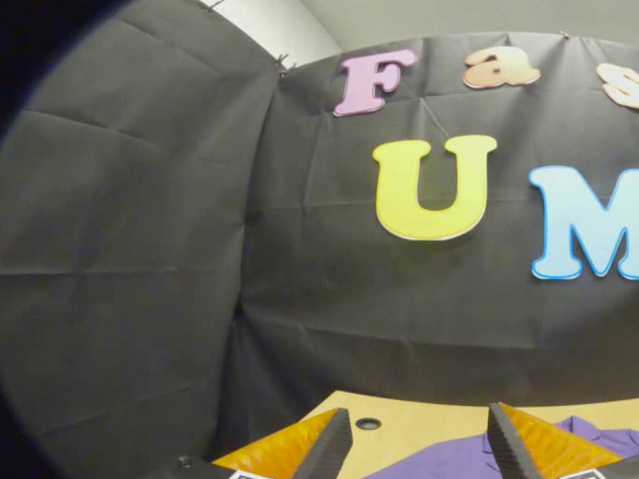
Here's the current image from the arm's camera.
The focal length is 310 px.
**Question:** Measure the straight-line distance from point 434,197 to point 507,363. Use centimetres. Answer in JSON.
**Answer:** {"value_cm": 53.4}

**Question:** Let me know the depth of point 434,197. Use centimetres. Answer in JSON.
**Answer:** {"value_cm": 76.6}

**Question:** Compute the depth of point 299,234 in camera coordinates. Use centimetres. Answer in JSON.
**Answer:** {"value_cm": 98.2}

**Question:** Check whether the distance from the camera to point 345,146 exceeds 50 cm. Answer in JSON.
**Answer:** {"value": true}

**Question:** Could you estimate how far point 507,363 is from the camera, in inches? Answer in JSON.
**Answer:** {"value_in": 21.7}

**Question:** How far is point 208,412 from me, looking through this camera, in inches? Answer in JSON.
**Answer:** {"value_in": 31.8}

